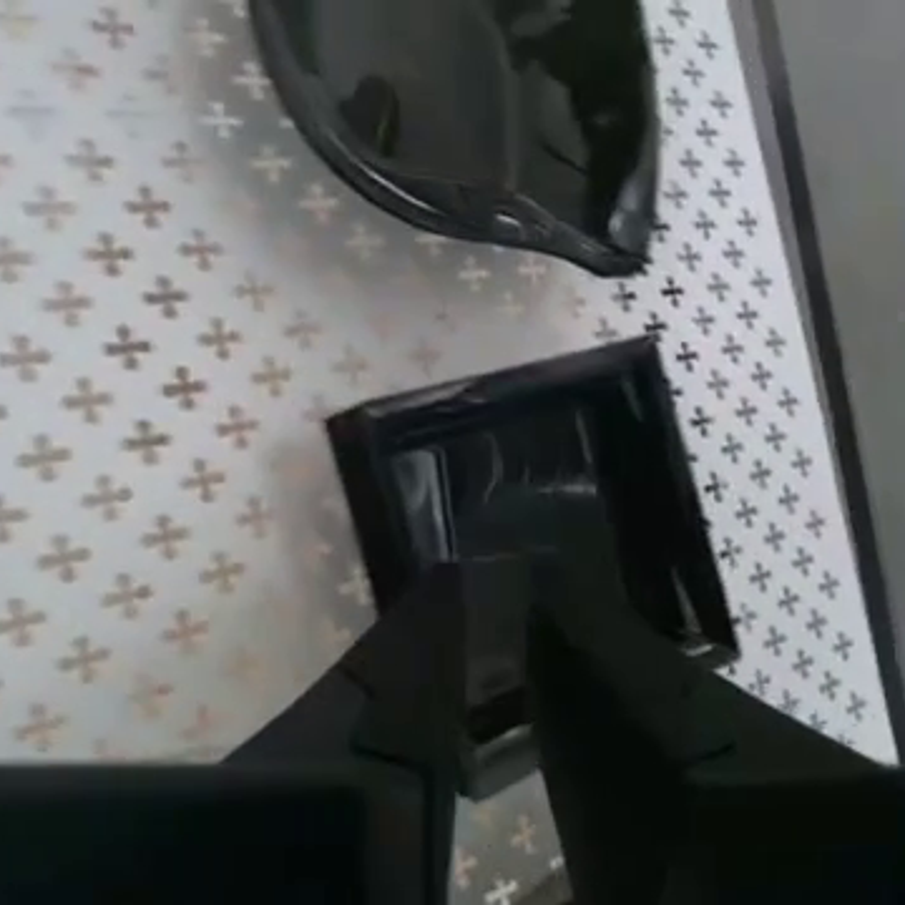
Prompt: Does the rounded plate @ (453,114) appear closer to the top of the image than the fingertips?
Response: Yes.

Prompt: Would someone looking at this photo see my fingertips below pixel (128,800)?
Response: No.

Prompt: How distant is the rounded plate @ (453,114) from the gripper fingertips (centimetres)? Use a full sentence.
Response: The gap from the gripper tips to the rounded plate @ (453,114) is around 9.5 centimetres.

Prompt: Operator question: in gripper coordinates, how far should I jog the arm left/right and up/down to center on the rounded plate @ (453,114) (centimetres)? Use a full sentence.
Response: The alignment correction needed for the rounded plate @ (453,114) in gripper coordinates is 0.4 centimetres left and 6.2 centimetres up.

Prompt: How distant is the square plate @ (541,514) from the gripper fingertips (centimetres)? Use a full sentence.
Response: The gap from the gripper tips to the square plate @ (541,514) is around 4.2 centimetres.

